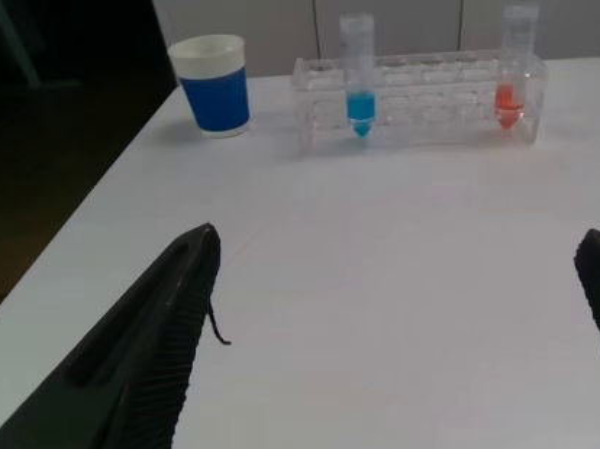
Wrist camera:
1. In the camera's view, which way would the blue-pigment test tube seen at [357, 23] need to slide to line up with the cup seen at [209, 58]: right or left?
left
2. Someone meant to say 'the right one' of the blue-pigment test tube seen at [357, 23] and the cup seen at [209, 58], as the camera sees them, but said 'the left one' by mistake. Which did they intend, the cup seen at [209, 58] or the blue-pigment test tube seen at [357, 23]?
the blue-pigment test tube
